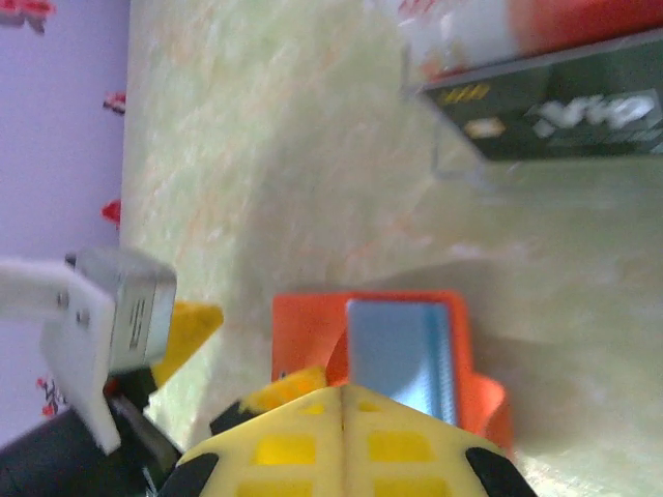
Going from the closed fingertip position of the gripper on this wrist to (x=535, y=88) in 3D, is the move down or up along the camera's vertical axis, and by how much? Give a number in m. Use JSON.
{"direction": "up", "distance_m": 0.081}

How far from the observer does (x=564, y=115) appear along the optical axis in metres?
0.117

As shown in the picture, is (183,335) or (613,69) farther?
(183,335)

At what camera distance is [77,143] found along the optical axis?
0.611 meters

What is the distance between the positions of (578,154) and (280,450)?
5.21 inches

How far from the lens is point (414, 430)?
71 millimetres

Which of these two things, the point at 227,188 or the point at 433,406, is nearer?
the point at 433,406

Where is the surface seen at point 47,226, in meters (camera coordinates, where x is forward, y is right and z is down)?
(0.589, -0.424, -0.034)

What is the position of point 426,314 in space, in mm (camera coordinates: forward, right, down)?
(169, 38, 27)

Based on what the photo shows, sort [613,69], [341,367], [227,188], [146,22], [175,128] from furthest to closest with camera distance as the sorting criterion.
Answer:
[146,22] → [175,128] → [227,188] → [341,367] → [613,69]

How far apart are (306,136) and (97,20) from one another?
22.88 inches

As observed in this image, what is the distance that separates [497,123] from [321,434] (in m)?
0.112

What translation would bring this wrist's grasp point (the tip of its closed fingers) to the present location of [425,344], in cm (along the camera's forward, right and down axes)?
(7.5, 3.6, 0.3)

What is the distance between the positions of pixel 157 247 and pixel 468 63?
1.353 feet

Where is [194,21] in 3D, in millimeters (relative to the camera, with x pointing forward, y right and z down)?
(403, -141, -230)

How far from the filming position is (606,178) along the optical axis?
135 millimetres

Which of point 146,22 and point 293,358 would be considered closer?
point 293,358

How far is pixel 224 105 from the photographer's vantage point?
1.132ft

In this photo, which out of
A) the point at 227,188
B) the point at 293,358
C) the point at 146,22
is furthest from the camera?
the point at 146,22

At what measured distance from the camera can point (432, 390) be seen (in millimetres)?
162

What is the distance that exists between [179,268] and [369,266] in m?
0.256

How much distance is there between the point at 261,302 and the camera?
0.290 metres

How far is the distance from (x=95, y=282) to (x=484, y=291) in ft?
0.500

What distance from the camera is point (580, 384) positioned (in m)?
0.139

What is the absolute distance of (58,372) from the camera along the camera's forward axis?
0.526 feet

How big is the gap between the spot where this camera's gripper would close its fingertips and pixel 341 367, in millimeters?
122

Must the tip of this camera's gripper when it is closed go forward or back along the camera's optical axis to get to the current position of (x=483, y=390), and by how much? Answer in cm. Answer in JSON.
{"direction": "forward", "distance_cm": 6.2}
